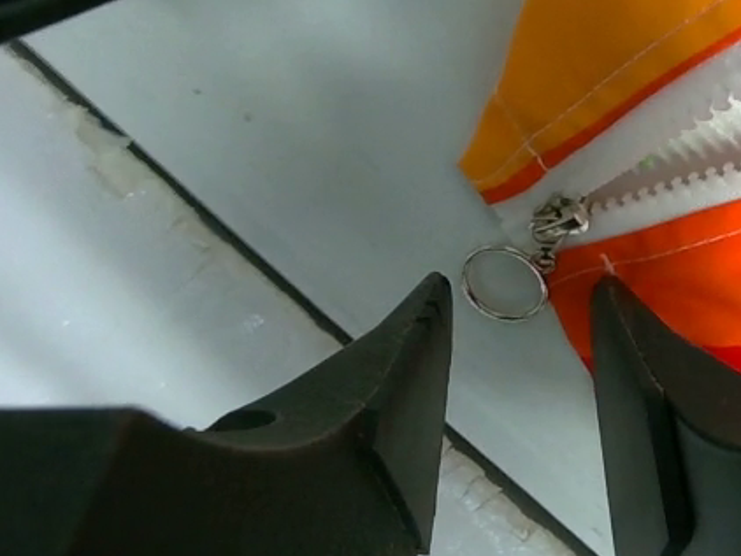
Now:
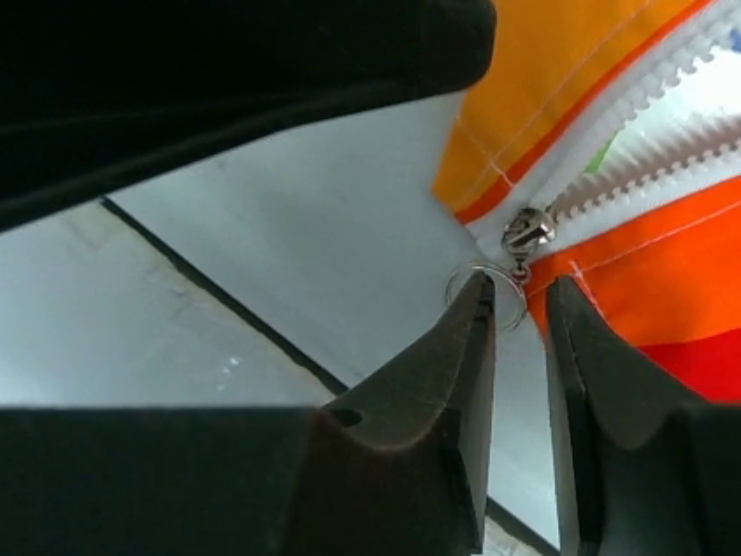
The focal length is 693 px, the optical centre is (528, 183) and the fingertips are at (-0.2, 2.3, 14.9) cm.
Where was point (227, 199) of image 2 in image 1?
[250, 149]
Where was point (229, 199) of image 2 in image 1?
[252, 149]
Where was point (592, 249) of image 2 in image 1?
[626, 245]
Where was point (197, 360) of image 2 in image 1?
[219, 316]
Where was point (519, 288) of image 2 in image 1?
[541, 276]
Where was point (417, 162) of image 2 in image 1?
[446, 133]
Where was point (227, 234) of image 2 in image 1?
[251, 191]
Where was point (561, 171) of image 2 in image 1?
[602, 163]
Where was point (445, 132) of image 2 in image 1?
[480, 107]
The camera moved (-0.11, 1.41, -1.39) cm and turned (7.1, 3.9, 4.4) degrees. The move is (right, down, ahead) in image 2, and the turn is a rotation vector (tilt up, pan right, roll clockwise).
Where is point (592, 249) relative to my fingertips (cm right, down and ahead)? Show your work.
In image 1: (626, 245)
Lens distortion: small
Corrected for the turn = (626, 245) rotated by (-7.1, -3.9, -4.4) degrees = (587, 326)
Disparity in y = 326 - 249 = 77 px
Pixels from centre = 326 - 183 = 143 px
Depth = (focal length * move down - pixels from centre * move ahead) / disparity = (693 * 1.41 - 143 * (-1.39)) / 77 = (977.13 - (-198.77)) / 77 = 1175.9 / 77 = 15.3 cm
Right of the camera = (x - centre x) * depth / focal length = (592 - 528) * 15.3 / 693 = 1.4 cm
Down from the camera = (y - centre y) * depth / focal length = (249 - 183) * 15.3 / 693 = 1.5 cm
From the fingertips = (right, down, depth) - fingertips = (1.4, 1.5, 15.3) - (-0.2, 2.3, 14.9) = (1.6, -0.8, 0.4) cm
Between the fingers? maybe
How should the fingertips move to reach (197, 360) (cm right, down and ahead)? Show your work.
In image 1: (219, 316)
Lens distortion: small
Corrected for the turn = (219, 316) rotated by (-7.1, -3.9, -4.4) degrees = (164, 441)
Disparity in y = 441 - 360 = 81 px
Pixels from centre = 441 - 183 = 258 px
Depth = (focal length * move down - pixels from centre * move ahead) / disparity = (693 * 1.41 - 258 * (-1.39)) / 81 = (977.13 - (-358.62)) / 81 = 1335.75 / 81 = 16.5 cm
Right of the camera = (x - centre x) * depth / focal length = (197 - 528) * 16.5 / 693 = -7.9 cm
Down from the camera = (y - centre y) * depth / focal length = (360 - 183) * 16.5 / 693 = 4.2 cm
From the fingertips = (right, down, depth) - fingertips = (-7.9, 4.2, 16.5) - (-0.2, 2.3, 14.9) = (-7.7, 1.9, 1.6) cm
Between the fingers? no
